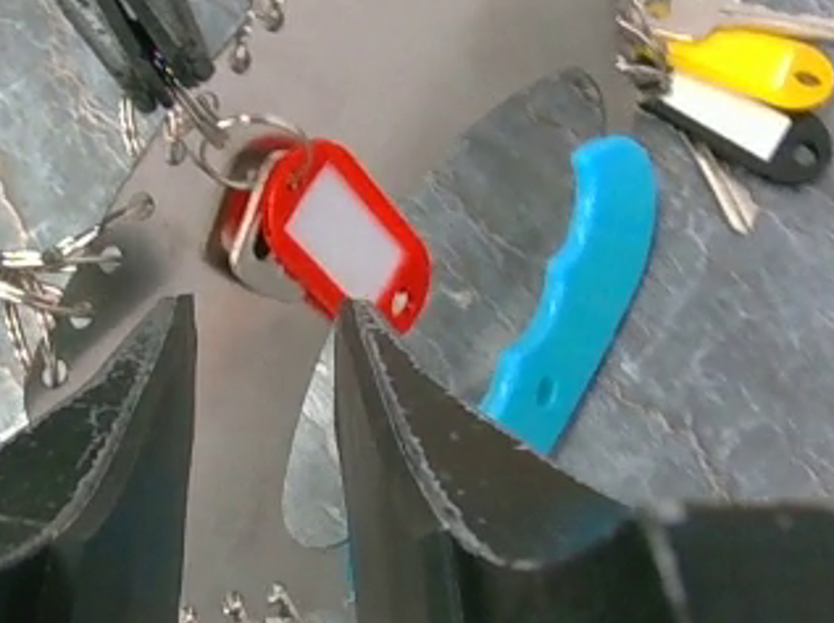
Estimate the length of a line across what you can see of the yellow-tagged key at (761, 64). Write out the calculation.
Physical span ≈ 3.3 cm
Opposite edges: (692, 42), (832, 88)
Span in the image = sqrt((832 - 692)^2 + (88 - 42)^2) = 147 px
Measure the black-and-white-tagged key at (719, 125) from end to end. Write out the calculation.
Physical span ≈ 4.3 cm
Opposite edges: (647, 103), (831, 160)
Span in the image = sqrt((831 - 647)^2 + (160 - 103)^2) = 193 px
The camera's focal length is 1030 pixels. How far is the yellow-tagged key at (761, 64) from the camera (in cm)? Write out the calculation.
Distance from the camera = focal length * physical span / span in the image = 1030 * 3.3 / 147 = 23.1 cm
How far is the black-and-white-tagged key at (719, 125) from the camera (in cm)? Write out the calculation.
Distance from the camera = focal length * physical span / span in the image = 1030 * 4.3 / 193 = 22.9 cm
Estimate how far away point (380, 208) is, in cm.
17.3
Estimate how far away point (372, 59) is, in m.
0.174
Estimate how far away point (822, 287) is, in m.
0.229
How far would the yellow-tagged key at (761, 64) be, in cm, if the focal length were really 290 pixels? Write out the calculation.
Distance from the camera = focal length * physical span / span in the image = 290 * 3.3 / 147 = 6.5 cm
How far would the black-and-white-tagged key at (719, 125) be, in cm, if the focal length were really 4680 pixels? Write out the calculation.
Distance from the camera = focal length * physical span / span in the image = 4680 * 4.3 / 193 = 104.3 cm
